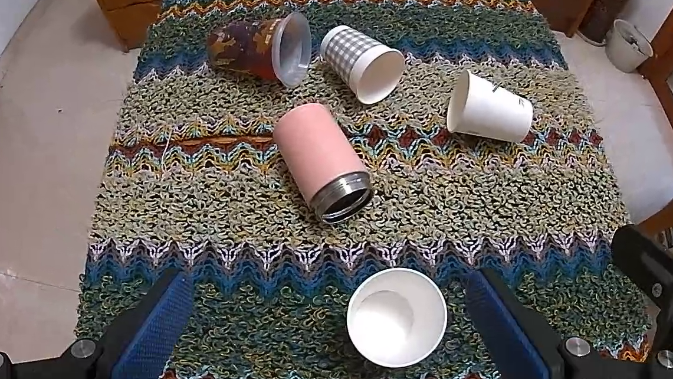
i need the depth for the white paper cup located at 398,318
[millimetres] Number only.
303
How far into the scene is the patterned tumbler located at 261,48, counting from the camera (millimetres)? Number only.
384
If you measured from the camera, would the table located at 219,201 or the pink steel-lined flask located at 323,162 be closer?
pink steel-lined flask
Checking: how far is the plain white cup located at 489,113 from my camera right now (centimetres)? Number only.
35.1
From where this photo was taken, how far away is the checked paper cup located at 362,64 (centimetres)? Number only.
37.2
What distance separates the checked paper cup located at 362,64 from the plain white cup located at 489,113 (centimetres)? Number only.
14.4
